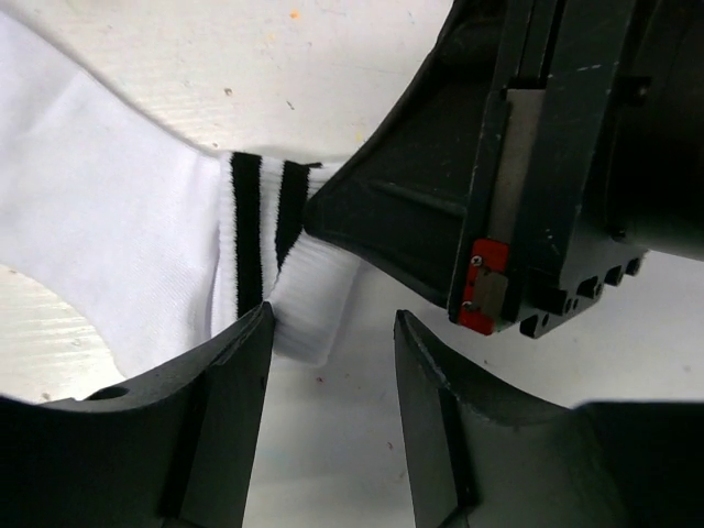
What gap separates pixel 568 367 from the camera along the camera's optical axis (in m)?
0.197

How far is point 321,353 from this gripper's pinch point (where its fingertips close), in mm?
27

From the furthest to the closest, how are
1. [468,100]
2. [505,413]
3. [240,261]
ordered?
[240,261], [468,100], [505,413]

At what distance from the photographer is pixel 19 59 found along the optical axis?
16.8 centimetres

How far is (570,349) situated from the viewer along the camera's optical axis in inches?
7.78

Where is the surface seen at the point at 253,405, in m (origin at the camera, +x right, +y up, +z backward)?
(-0.027, -0.038, -0.119)

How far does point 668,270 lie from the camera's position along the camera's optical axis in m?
0.203

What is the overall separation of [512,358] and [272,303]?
11.0cm

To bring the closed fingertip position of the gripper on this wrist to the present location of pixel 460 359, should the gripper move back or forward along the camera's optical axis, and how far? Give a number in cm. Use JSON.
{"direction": "back", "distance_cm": 5.1}

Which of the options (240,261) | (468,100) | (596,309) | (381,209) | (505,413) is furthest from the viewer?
(596,309)

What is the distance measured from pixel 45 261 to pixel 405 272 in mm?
145

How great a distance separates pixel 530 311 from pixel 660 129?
0.125ft

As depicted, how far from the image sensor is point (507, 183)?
8.4cm

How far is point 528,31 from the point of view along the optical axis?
8.2 cm

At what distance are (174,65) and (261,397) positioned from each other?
0.453 feet

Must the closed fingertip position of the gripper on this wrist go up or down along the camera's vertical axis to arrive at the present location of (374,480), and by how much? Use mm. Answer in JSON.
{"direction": "down", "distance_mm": 75}

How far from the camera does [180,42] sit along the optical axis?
176mm

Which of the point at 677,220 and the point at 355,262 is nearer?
the point at 677,220

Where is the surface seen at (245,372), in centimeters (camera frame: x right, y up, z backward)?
(-2.7, -2.7, -10.9)

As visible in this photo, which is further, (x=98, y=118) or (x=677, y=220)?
(x=98, y=118)

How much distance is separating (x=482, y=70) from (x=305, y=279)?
9.5cm

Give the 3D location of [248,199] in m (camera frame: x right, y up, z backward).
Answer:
(-0.039, 0.026, -0.165)

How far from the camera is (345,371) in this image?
184 mm

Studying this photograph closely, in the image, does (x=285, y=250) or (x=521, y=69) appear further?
(x=285, y=250)

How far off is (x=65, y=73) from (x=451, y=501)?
201 mm

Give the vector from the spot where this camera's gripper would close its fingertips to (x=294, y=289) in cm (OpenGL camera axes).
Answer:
(-1.6, 0.9, -1.6)

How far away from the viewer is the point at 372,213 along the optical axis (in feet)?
0.448
